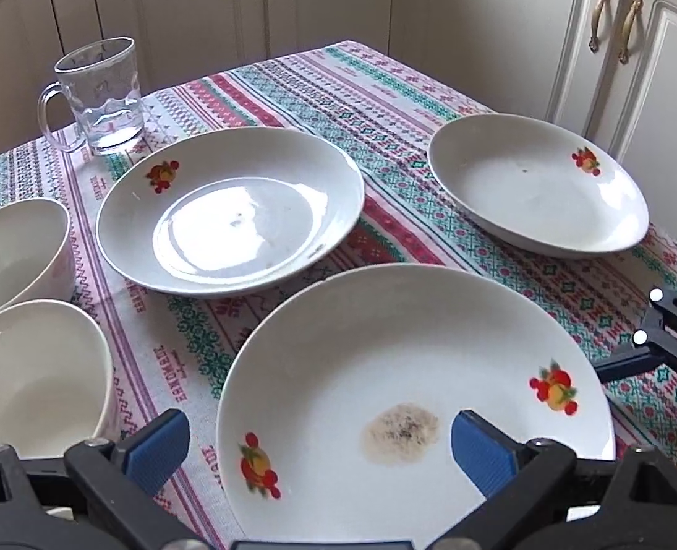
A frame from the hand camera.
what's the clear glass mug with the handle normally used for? It's normally used for holding drinks.
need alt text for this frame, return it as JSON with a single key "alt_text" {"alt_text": "White dishes with fruit designs on a patterned tablecloth, seen past a robot gripper"}
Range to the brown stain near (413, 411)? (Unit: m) 0.223
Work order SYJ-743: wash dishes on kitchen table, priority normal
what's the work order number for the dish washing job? The work order number is SYJ-743.
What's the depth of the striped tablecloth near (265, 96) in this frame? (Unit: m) 0.480
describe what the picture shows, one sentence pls A gripper is in front of a table with a colorful patterned cloth, holding white fruit-decorated plates, one with a dirty spot, along with two light-colored cups or bowls and a clear glass mug.
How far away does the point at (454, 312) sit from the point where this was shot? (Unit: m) 0.250
